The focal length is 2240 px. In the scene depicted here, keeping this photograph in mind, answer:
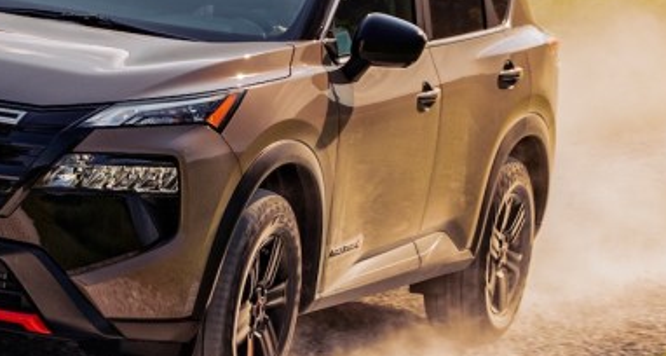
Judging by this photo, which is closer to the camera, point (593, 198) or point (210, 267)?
point (210, 267)

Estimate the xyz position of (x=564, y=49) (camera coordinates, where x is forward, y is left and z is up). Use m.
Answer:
(19.70, -2.03, 1.12)

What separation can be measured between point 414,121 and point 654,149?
7.81 metres

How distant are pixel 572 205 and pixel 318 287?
19.2ft

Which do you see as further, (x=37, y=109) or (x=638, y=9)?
(x=638, y=9)

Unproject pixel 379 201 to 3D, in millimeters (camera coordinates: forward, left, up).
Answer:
(8218, -169, -86)

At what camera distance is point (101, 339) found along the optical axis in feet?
22.8

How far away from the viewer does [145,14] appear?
769cm

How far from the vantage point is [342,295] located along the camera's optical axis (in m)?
8.17

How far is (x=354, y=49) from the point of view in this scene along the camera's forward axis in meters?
7.79

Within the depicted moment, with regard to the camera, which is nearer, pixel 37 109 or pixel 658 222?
pixel 37 109

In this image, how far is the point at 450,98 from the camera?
8.64 meters

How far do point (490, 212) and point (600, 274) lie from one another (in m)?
2.36

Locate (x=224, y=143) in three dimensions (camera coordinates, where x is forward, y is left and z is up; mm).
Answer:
(6986, 340, 106)

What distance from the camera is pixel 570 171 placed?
48.3 ft

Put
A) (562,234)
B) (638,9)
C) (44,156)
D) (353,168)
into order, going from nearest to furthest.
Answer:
(44,156), (353,168), (562,234), (638,9)

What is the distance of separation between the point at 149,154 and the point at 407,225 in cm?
195

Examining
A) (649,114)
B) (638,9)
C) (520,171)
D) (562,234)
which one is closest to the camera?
(520,171)

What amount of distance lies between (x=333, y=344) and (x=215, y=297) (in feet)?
7.32

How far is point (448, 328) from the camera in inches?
376

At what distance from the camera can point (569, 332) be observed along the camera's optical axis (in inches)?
396

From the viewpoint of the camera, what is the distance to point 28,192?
6.72 m

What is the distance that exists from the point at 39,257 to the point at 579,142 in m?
10.0
